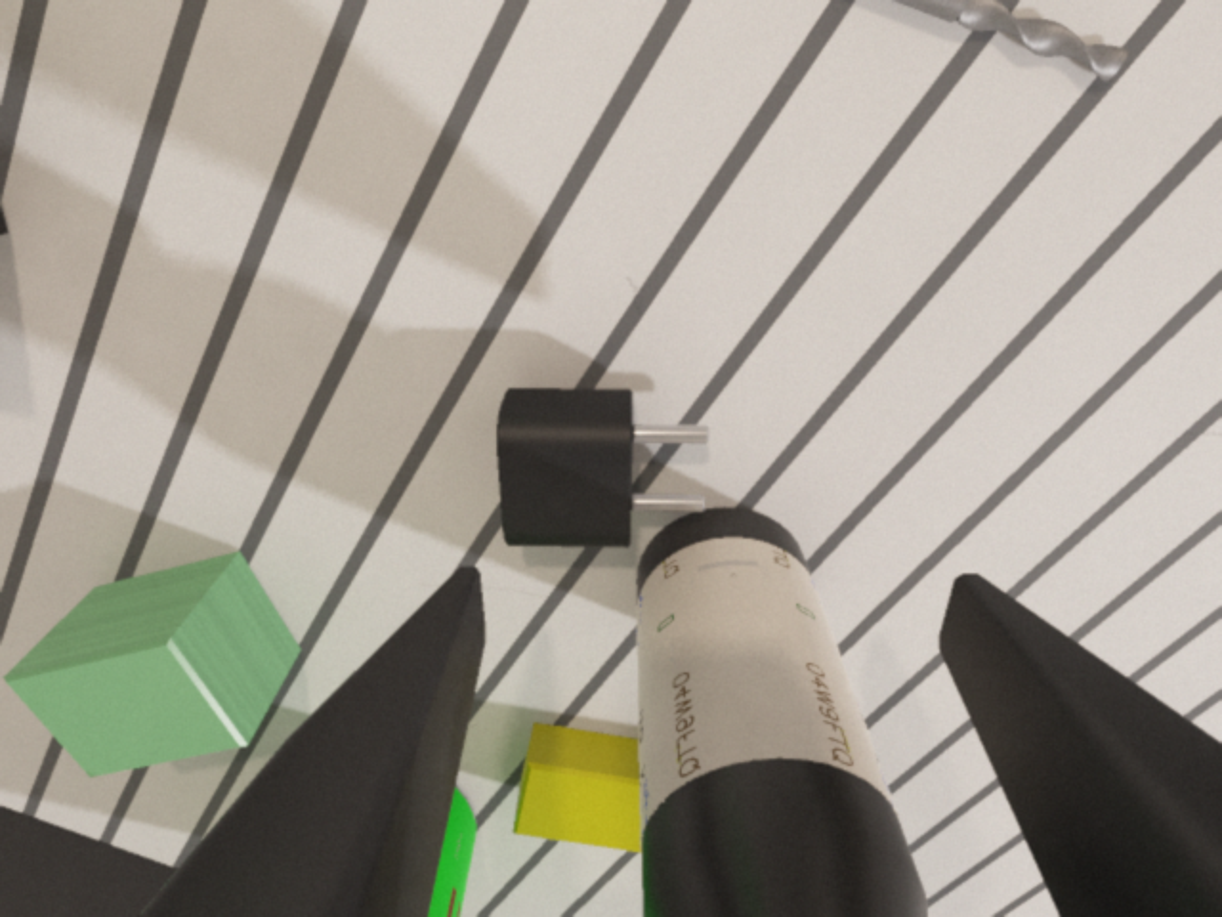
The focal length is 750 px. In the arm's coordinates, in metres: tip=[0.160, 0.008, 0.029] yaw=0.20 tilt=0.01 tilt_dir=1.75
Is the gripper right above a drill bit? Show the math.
Drill bit: pixel (1026, 31)
Spot straight below the gripper: (686, 436)
Offset right in the picture ≈ 0.060 m
Offset up in the picture ≈ 0.091 m
Picture right, in the arm's axes = (cos(yaw), sin(yaw)) = (cos(0.20), sin(0.20)) = (0.980, 0.199)
Picture up, in the arm's axes = (-sin(yaw), cos(yaw)) = (-0.199, 0.980)
Move = offset right × picture right + offset up × picture up = 0.060 × (0.980, 0.199) + 0.091 × (-0.199, 0.980) = (0.041, 0.101) m
Goal = tip + move = (0.160, 0.008) + (0.041, 0.101) = (0.201, 0.109) m
Distance to move = √(0.041² + 0.101²) = 0.109 m
Lined up (within 0.02 m)? 0.109 ≥ 0.02, so no
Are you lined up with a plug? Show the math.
Plug: pixel (577, 467)
Spot straight below the gripper: (686, 436)
Offset right in the picture ≈ -0.027 m
Offset up in the picture ≈ 0.004 m
Picture right, in the arm's axes = (cos(yaw), sin(yaw)) = (cos(0.20), sin(0.20)) = (0.980, 0.199)
Picture up, in the arm's axes = (-sin(yaw), cos(yaw)) = (-0.199, 0.980)
Move = offset right × picture right + offset up × picture up = -0.027 × (0.980, 0.199) + 0.004 × (-0.199, 0.980) = (-0.027, -0.001) m
Goal = tip + move = (0.160, 0.008) + (-0.027, -0.001) = (0.133, 0.007) m
Distance to move = √((-0.027)² + (-0.001)²) = 0.027 m
Lined up (within 0.02 m)? 0.027 ≥ 0.02, so no
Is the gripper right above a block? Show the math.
Block: pixel (159, 667)
Spot straight below the gripper: (686, 436)
Offset right in the picture ≈ -0.128 m
Offset up in the picture ≈ -0.044 m
Picture right, in the arm's axes = (cos(yaw), sin(yaw)) = (cos(0.20), sin(0.20)) = (0.980, 0.199)
Picture up, in the arm's axes = (-sin(yaw), cos(yaw)) = (-0.199, 0.980)
Move = offset right × picture right + offset up × picture up = -0.128 × (0.980, 0.199) + (-0.044) × (-0.199, 0.980) = (-0.117, -0.069) m
Goal = tip + move = (0.160, 0.008) + (-0.117, -0.069) = (0.043, -0.061) m
Distance to move = √((-0.117)² + (-0.069)²) = 0.136 m
Lined up (within 0.02 m)? 0.136 ≥ 0.02, so no
